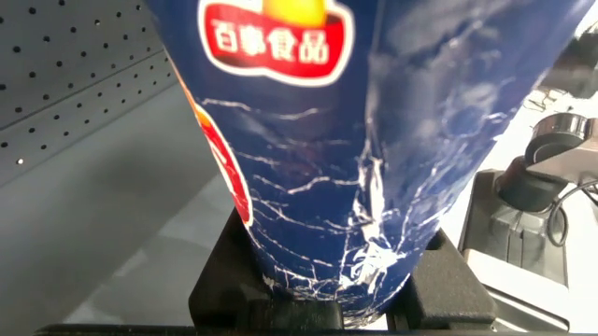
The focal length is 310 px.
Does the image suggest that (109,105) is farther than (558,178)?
No

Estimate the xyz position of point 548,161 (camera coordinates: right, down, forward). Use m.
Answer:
(0.344, -0.013, 0.418)

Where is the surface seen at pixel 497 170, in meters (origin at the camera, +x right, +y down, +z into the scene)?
(0.379, -0.002, 0.579)

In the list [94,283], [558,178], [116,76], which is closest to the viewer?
[94,283]

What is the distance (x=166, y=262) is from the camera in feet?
0.893

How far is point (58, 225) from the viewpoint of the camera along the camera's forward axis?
0.279 meters

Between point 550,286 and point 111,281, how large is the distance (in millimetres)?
546

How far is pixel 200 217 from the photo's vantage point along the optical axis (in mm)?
310

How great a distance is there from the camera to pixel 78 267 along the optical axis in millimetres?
257

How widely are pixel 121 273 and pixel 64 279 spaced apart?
0.141 ft

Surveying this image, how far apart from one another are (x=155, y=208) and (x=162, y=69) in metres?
0.203

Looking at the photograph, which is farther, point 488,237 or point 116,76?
point 488,237

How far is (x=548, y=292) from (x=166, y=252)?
1.634 feet

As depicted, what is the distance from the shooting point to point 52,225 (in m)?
0.278

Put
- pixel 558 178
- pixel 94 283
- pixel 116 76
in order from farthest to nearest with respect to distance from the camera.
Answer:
pixel 558 178
pixel 116 76
pixel 94 283

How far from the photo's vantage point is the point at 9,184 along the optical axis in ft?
0.973

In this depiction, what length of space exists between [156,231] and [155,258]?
2.8cm

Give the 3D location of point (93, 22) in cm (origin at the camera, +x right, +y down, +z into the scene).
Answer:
(-20.2, -14.7, 29.8)

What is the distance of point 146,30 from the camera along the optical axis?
35.5 cm

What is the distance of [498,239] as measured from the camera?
47.7cm

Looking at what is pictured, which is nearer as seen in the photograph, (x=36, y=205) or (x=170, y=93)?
(x=36, y=205)

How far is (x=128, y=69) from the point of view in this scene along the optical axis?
35.8cm

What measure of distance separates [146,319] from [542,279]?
1.671 feet
